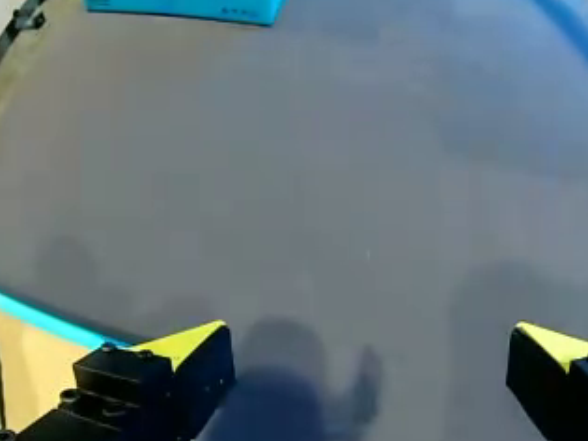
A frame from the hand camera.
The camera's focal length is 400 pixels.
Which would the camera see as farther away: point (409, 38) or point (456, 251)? Point (409, 38).
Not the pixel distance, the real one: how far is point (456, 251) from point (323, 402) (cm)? 19.0cm.
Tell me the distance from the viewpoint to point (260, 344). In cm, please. 32.2cm.
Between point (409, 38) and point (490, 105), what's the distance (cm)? 14.6cm.
